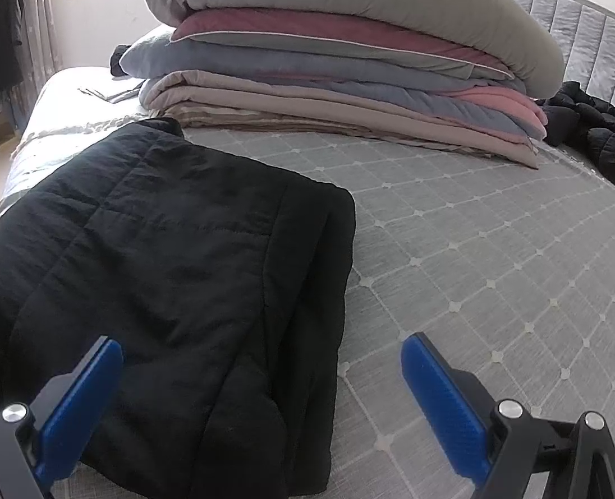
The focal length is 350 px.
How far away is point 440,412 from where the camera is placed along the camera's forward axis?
91mm

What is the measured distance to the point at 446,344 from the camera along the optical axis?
0.278m

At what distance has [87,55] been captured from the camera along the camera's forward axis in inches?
57.58

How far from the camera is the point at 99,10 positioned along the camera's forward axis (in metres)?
1.337

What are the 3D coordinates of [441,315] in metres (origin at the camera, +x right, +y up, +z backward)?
(0.127, -0.062, -0.304)

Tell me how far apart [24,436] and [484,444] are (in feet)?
0.360

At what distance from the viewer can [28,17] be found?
0.984 m

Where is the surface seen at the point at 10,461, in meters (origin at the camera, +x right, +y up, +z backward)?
(-0.058, -0.045, -0.040)

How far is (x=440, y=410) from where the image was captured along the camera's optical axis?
0.299 ft

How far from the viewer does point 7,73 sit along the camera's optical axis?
1.062 meters

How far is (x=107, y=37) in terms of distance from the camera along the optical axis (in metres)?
1.478

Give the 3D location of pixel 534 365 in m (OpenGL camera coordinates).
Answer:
(0.217, -0.107, -0.260)

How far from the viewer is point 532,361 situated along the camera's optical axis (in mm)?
264
